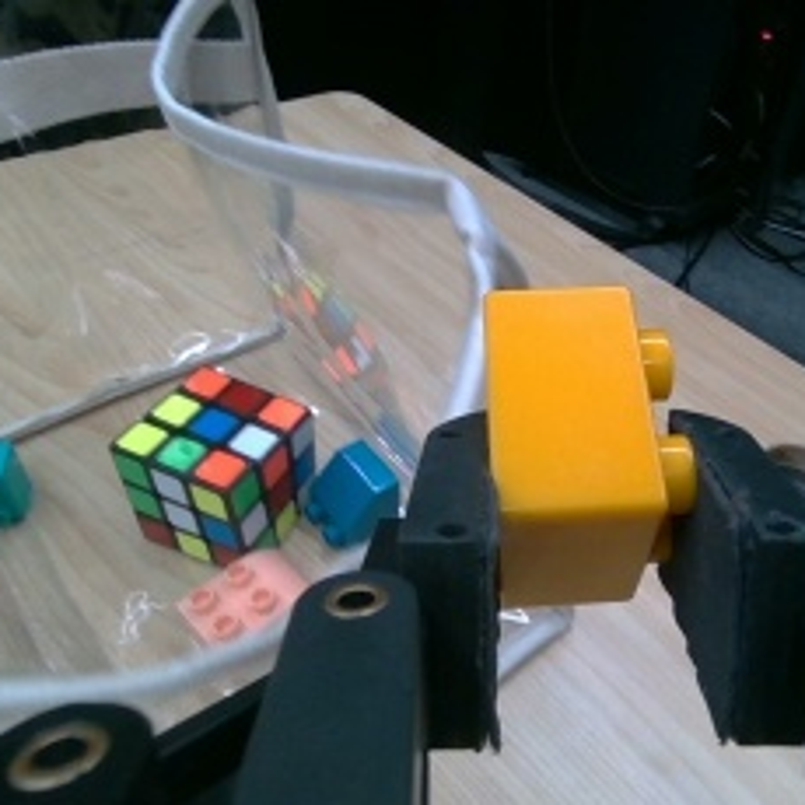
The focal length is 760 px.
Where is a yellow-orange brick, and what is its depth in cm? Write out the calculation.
Pixel: (568, 376)
Endpoints: (574, 289), (598, 600)
Span in pixels = √((598 − 574)² + (600 − 289)²) = 312 px
Real span ≈ 4.0 cm
Distance from the camera = focal length × real span / span in pixels = 760 × 4.0 / 312 = 9.7 cm
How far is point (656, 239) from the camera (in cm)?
185.4
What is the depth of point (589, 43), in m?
1.59
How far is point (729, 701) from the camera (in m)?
0.08
